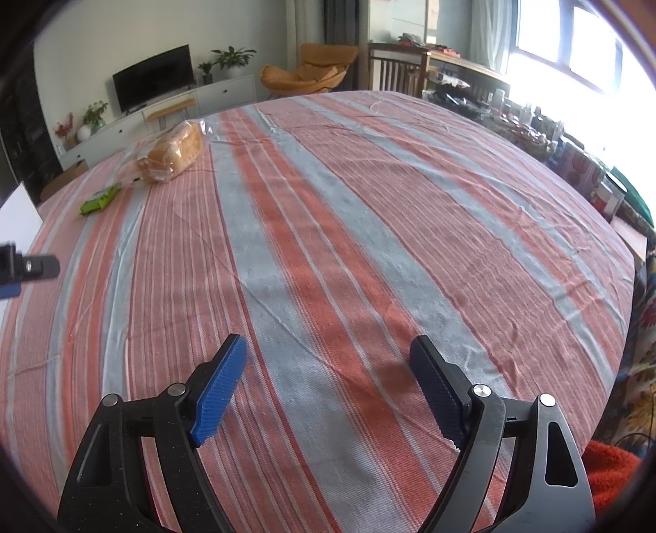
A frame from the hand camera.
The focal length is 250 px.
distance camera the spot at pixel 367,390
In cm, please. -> 10.7 cm
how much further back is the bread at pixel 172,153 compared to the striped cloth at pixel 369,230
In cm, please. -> 3.6 cm
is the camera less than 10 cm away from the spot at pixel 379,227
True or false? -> False
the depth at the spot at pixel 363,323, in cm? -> 13.0 cm
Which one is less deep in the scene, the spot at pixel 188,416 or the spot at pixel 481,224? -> The spot at pixel 188,416
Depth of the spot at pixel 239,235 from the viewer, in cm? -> 17.5 cm
